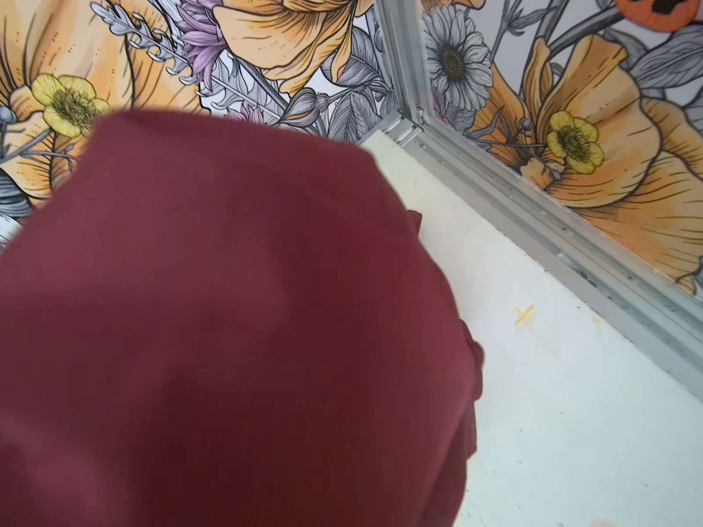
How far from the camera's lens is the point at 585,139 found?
29.9cm

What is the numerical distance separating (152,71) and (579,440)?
20.07 inches

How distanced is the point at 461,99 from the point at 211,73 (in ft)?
1.031

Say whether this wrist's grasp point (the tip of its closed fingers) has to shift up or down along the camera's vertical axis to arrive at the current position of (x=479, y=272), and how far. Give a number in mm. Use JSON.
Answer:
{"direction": "up", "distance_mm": 44}

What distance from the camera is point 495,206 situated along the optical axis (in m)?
0.366

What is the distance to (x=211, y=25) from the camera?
0.302 m

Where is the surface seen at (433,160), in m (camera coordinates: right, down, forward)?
(0.110, -0.130, 0.421)

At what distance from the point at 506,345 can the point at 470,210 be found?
0.149 metres

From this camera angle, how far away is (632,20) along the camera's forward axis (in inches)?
8.51

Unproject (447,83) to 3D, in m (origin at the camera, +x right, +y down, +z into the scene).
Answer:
(0.128, -0.225, 0.421)

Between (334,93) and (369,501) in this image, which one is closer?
(369,501)

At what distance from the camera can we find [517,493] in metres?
0.249

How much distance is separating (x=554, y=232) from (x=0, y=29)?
1.770ft

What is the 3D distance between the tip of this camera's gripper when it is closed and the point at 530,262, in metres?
0.302

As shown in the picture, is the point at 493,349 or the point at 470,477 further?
the point at 493,349

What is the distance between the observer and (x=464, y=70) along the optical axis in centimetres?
37.8

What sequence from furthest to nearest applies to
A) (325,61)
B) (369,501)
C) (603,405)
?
(325,61)
(603,405)
(369,501)

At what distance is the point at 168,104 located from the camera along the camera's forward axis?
0.321 metres

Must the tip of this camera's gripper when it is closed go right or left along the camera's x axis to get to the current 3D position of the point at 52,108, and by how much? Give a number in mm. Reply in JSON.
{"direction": "left", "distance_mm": 282}

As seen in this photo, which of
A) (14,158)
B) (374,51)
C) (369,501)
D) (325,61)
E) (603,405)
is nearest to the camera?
(369,501)

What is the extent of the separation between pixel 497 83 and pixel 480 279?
0.202 m

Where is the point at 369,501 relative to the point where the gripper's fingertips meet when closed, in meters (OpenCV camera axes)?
(0.015, 0.028, 0.015)

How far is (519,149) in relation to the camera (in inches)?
15.11

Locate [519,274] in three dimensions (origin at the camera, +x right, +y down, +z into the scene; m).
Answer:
(0.171, 0.012, 0.317)

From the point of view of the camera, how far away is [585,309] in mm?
287

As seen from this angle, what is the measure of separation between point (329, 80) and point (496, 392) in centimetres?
40.3

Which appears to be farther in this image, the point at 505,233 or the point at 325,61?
the point at 325,61
